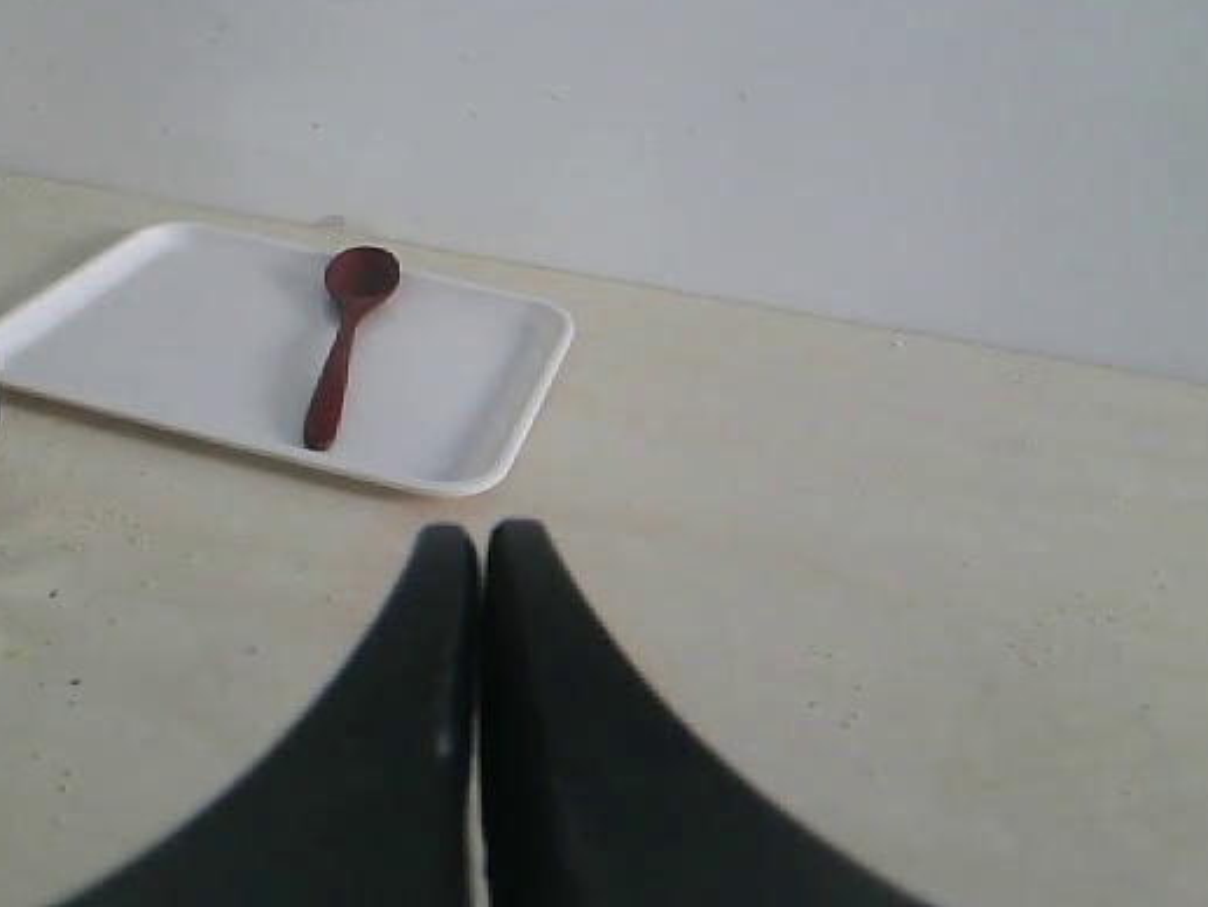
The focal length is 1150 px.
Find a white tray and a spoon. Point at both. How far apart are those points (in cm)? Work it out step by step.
White tray: pixel (197, 328), depth: about 59.6 cm
Spoon: pixel (363, 274), depth: about 64.7 cm
Gap across the image: about 8.5 cm
Depth gap = 64.7 - 59.6 = 5.1 cm
Total distance = sqrt(gap across the image^2 + depth gap^2) = sqrt(8.5^2 + 5.1^2) = 9.9 cm
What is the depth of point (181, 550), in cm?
44.4
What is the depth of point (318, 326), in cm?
61.2
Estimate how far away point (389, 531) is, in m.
0.47
